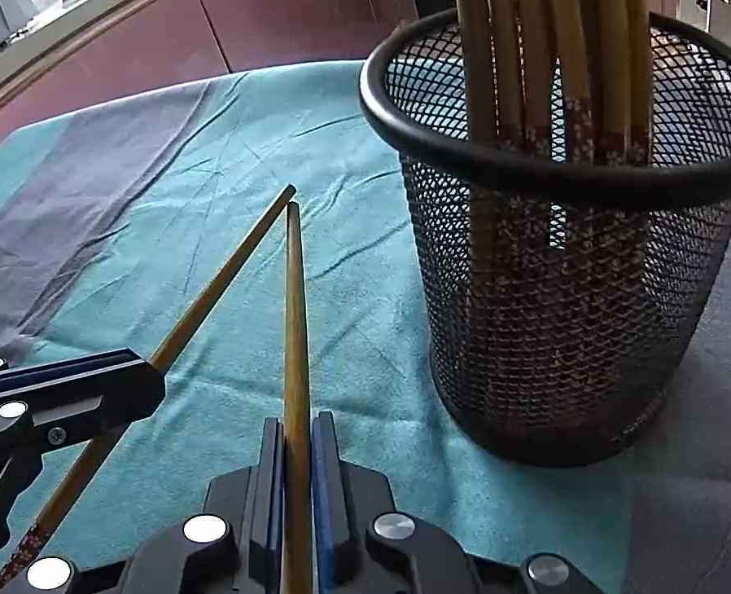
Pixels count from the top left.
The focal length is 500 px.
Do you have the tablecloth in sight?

yep

